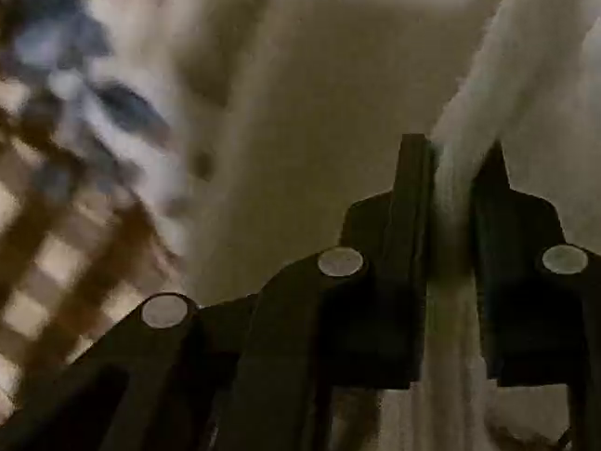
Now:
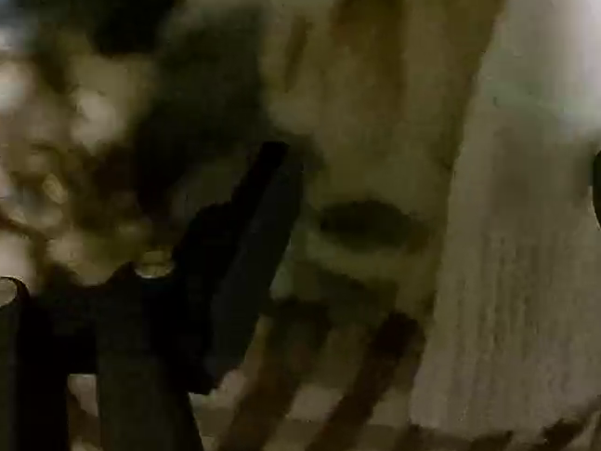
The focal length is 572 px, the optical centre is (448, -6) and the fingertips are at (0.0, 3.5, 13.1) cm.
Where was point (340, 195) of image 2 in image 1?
[115, 78]
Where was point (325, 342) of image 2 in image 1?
[77, 197]
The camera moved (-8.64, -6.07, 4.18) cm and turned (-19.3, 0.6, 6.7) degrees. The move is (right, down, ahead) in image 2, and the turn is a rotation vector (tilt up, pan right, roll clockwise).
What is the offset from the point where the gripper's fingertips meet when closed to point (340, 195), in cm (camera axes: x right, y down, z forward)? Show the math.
Same point in image 1: (115, 78)
Lens distortion: large, but it mostly cancels out here
Corrected for the turn = (115, 78) rotated by (19.3, -0.6, -6.7) degrees = (109, -77)
Shift in y = -77 - 195 = -272 px
Pixels from centre = -77 - (-6) = -71 px
Depth = (focal length × move down - pixels from centre × move ahead) / shift = (572 × (-6.07) - (-71) × 4.18) / (-272) = (-3472.04 - (-296.78)) / (-272) = -3175.26 / (-272) = 11.7 cm
Right of the camera ≈ -2.3 cm
Down from the camera ≈ 4.3 cm
From the fingertips = (right, down, depth) - fingertips = (-2.3, 4.3, 11.7) - (0.0, 3.5, 13.1) = (-2.3, 0.8, -1.4) cm
Is that point where the fingertips would close? maybe
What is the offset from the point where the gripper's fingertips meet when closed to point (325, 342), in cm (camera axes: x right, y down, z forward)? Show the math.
Same point in image 1: (77, 197)
Lens distortion: large, but it mostly cancels out here
Corrected for the turn = (77, 197) rotated by (19.3, -0.6, -6.7) degrees = (108, 36)
Shift in y = 36 - 342 = -306 px
Pixels from centre = 36 - (-6) = 42 px
Depth = (focal length × move down - pixels from centre × move ahead) / shift = (572 × (-6.07) - 42 × 4.18) / (-306) = (-3472.04 - 175.56) / (-306) = -3647.6 / (-306) = 11.9 cm
Right of the camera ≈ -3.0 cm
Down from the camera ≈ 8.5 cm
From the fingertips = (right, down, depth) - fingertips = (-3.0, 8.5, 11.9) - (0.0, 3.5, 13.1) = (-3.0, 5.0, -1.2) cm
Is that point where the fingertips would close? no
